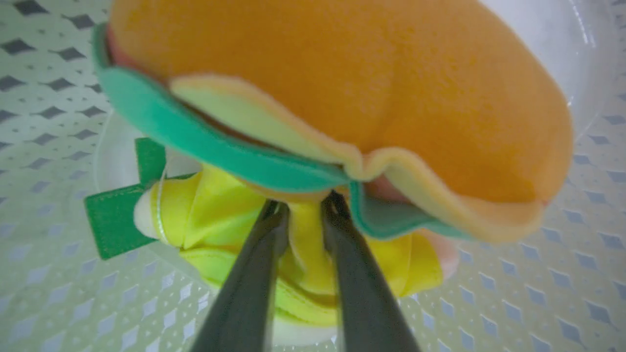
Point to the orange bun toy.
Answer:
(342,88)

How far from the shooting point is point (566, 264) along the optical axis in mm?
161
